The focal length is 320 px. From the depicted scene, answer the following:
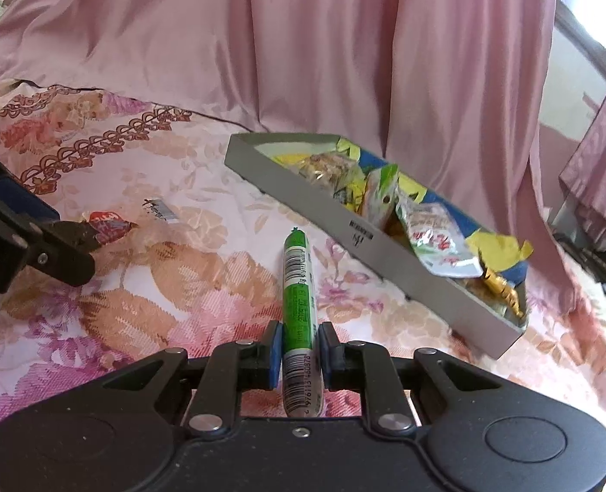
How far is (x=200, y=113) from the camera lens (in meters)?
0.445

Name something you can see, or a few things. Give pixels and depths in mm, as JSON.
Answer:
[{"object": "green sausage stick", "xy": [298, 283], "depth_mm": 164}, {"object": "grey tray", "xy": [319, 214], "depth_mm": 295}]

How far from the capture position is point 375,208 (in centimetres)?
28.5

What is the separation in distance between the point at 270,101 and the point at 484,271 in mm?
437

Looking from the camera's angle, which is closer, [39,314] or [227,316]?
[39,314]

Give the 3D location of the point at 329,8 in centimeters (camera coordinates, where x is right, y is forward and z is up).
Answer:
(4.5, 43.9, 40.5)

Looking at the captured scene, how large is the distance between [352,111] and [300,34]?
6.59 inches

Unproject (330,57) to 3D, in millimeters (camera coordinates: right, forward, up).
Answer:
(47, 484, 324)

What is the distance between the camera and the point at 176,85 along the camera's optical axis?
19.31 inches

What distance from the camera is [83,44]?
41.3 cm

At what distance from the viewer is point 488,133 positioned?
1.478 ft

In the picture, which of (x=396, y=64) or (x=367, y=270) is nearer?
(x=367, y=270)

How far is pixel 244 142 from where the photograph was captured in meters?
0.334

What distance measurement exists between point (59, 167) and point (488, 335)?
40.8cm

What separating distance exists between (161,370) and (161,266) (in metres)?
0.132

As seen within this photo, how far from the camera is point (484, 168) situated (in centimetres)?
47.1

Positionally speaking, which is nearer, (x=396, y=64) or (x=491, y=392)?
(x=491, y=392)

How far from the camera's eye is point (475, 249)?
0.420 m
